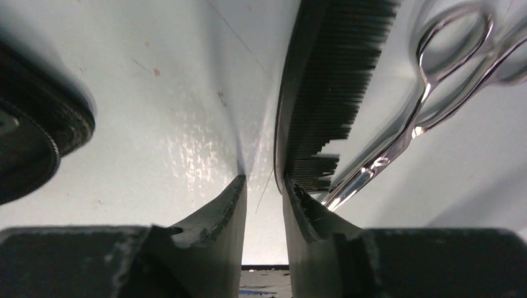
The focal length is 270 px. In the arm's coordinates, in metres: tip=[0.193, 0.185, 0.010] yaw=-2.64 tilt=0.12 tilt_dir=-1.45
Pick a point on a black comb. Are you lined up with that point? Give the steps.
Black comb: pixel (341, 30)
Where the gripper would land: (264, 177)
Offset right in the picture ≈ 0.027 m
Offset up in the picture ≈ 0.082 m
Picture right, in the arm's axes = (cos(yaw), sin(yaw)) = (cos(-2.64), sin(-2.64)) = (-0.877, -0.481)
Picture up, in the arm's axes = (-sin(yaw), cos(yaw)) = (0.481, -0.877)
Move = offset right * picture right + offset up * picture up = 0.027 * (-0.877, -0.481) + 0.082 * (0.481, -0.877) = (0.016, -0.085) m
Goal = tip + move = (0.193, 0.185) + (0.016, -0.085) = (0.209, 0.100) m
Distance to move = sqrt(0.016^2 + (-0.085)^2) = 0.086 m
Lined up (within 0.02 m)? 0.086 >= 0.02, so no
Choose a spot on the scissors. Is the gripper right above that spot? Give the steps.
Scissors: pixel (485, 46)
Where the gripper would land: (264, 177)
Offset right in the picture ≈ 0.084 m
Offset up in the picture ≈ 0.075 m
Picture right, in the arm's axes = (cos(yaw), sin(yaw)) = (cos(-2.64), sin(-2.64)) = (-0.877, -0.481)
Picture up, in the arm's axes = (-sin(yaw), cos(yaw)) = (0.481, -0.877)
Move = offset right * picture right + offset up * picture up = 0.084 * (-0.877, -0.481) + 0.075 * (0.481, -0.877) = (-0.038, -0.106) m
Goal = tip + move = (0.193, 0.185) + (-0.038, -0.106) = (0.155, 0.079) m
Distance to move = sqrt((-0.038)^2 + (-0.106)^2) = 0.113 m
Lined up (within 0.02 m)? 0.113 >= 0.02, so no
